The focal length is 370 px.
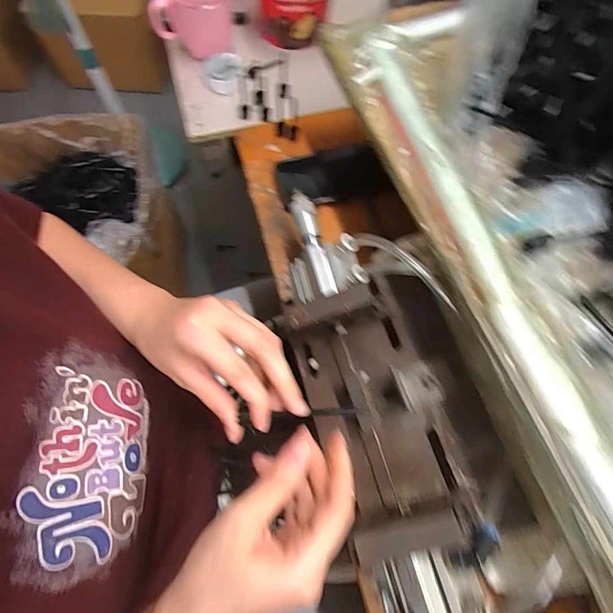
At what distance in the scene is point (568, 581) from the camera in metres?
0.301

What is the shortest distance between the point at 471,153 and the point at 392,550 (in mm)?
300

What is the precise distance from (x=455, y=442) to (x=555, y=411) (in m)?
0.099

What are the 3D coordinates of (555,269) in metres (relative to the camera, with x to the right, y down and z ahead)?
(0.186, -0.029, 0.289)

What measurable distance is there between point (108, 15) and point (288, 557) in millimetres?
1644

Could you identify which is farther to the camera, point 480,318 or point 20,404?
point 480,318

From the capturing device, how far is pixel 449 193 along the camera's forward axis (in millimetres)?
295

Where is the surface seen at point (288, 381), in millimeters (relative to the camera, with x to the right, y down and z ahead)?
(-12, 48, 245)

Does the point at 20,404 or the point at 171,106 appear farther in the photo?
the point at 171,106

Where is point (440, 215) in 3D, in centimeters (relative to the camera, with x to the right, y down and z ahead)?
(10.5, -7.2, 29.7)

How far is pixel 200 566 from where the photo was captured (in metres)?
0.209

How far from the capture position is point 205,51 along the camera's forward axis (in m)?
0.544

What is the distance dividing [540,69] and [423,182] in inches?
5.50

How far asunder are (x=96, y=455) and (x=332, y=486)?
15.4 centimetres

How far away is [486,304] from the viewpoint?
10.66 inches

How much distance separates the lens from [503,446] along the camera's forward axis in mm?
314

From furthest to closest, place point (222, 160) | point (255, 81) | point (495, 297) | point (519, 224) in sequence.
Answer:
point (222, 160)
point (255, 81)
point (519, 224)
point (495, 297)

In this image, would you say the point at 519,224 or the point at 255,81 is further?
the point at 255,81

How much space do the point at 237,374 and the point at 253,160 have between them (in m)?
0.352

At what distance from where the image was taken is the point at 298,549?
0.704 feet

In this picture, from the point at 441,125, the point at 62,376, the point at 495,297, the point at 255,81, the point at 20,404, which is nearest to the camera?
the point at 20,404

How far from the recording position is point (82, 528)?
0.712 feet

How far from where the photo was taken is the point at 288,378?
245 millimetres
